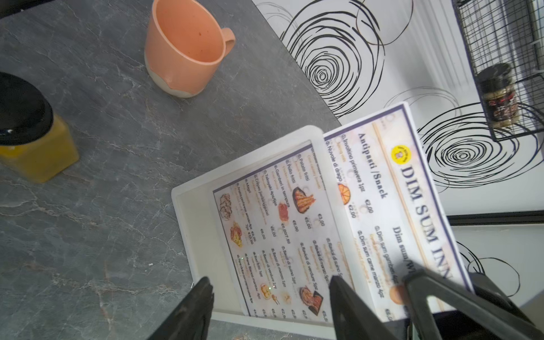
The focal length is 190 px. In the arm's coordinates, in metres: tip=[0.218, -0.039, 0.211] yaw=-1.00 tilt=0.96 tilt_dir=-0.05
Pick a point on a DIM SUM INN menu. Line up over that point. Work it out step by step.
DIM SUM INN menu: pixel (412, 191)
Spot straight below the gripper: (168, 247)
Offset right in the image ~ 0.093 m
Offset up in the image ~ 0.045 m
Image right, in the arm's axes = (cos(yaw), sin(yaw)) = (cos(-1.00), sin(-1.00)) = (0.540, -0.841)
Image up, in the arm's axes = (-sin(yaw), cos(yaw)) = (0.841, 0.540)
Move = offset right * image right + offset up * image up = 0.093 * (0.540, -0.841) + 0.045 * (0.841, 0.540) = (0.088, -0.054) m
Goal = tip + move = (0.218, -0.039) + (0.088, -0.054) = (0.306, -0.093) m
Distance to move = sqrt(0.088**2 + (-0.054)**2) = 0.103 m
Lined up before the move (within 0.02 m)? 0.103 >= 0.02, so no
